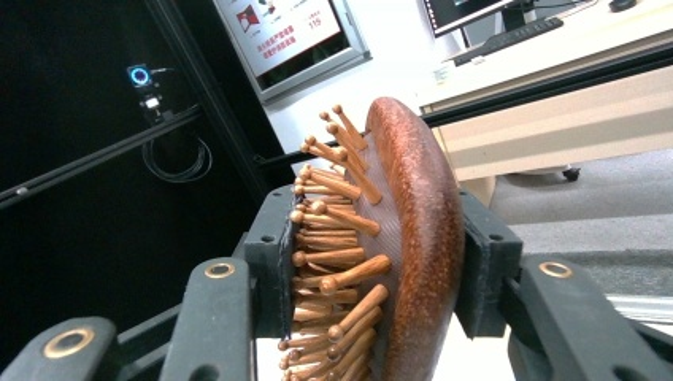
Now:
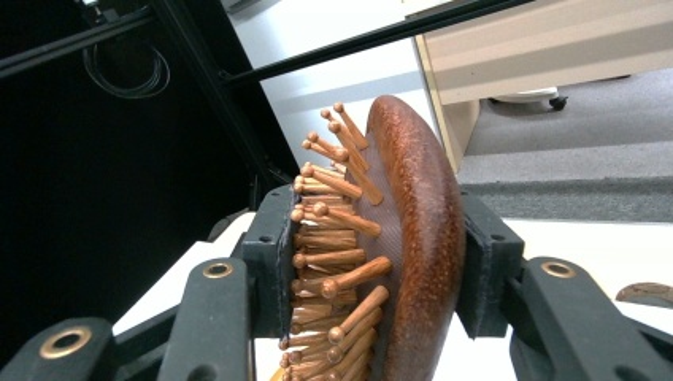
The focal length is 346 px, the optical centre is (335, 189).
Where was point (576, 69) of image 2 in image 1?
[581, 149]
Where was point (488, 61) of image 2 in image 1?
[497, 143]
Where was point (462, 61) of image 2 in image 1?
[474, 143]
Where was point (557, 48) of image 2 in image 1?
[560, 131]
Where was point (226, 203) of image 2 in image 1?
hidden
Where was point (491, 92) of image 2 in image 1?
[503, 170]
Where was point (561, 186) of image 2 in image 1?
[582, 258]
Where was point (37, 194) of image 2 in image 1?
[93, 271]
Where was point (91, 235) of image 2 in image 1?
[134, 309]
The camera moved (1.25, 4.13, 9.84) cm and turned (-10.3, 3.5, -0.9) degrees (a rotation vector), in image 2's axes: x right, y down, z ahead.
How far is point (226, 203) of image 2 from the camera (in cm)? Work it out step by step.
Same point in image 1: hidden, so can't triangulate
Estimated depth ≈ 155.7 cm
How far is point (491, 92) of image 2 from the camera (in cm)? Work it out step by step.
Same point in image 1: (503, 170)
Lens distortion: small
Without the rotation = (503, 170) rotated by (10.3, -3.5, 0.9) degrees = (482, 110)
Shift in y = 110 − 92 = 18 px
Pixels from centre = 110 − 189 = -79 px
Depth = (focal length × move down − pixels from centre × move ahead) ÷ shift = (346 × 4.13 − (-79) × 9.84) ÷ 18 = (1428.98 − (-777.36)) ÷ 18 = 2206.34 ÷ 18 = 122.6 cm
